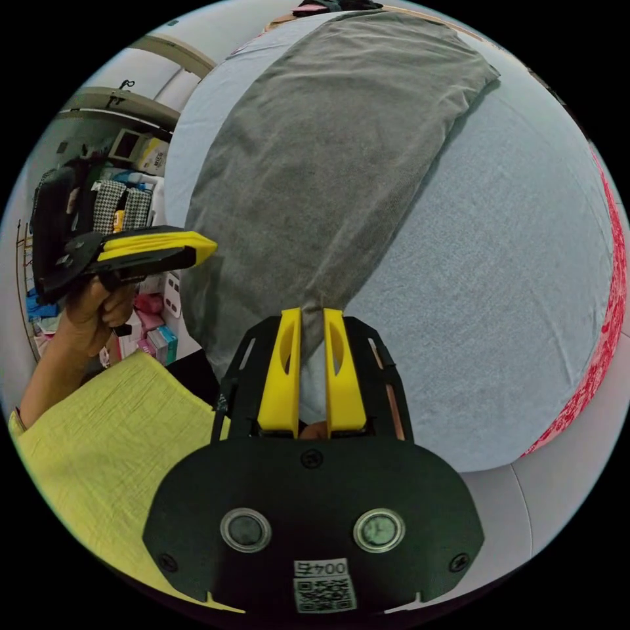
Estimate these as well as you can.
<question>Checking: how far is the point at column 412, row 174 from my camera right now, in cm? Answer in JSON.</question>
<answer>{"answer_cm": 16.7}</answer>
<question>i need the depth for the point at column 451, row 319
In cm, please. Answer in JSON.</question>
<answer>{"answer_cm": 21.9}</answer>
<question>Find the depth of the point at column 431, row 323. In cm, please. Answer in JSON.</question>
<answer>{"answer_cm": 22.9}</answer>
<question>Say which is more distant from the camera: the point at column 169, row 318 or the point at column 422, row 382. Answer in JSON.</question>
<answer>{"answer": "point at column 169, row 318"}</answer>
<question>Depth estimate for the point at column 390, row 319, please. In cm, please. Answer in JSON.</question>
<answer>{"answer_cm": 24.6}</answer>
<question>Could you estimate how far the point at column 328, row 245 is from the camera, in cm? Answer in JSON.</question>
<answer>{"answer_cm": 24.2}</answer>
